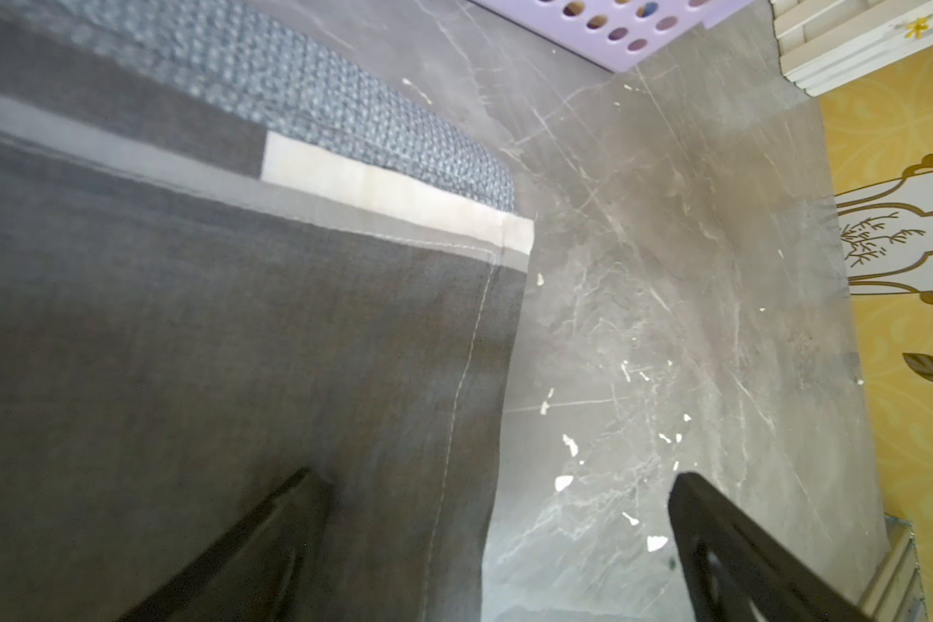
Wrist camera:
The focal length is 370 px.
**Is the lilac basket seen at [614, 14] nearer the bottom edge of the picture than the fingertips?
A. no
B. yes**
A. no

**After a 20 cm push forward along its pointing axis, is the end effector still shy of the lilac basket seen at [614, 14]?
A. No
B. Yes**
A. No

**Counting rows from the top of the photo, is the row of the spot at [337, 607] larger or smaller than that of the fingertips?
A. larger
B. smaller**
A. larger

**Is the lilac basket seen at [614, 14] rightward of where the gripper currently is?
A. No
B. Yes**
B. Yes

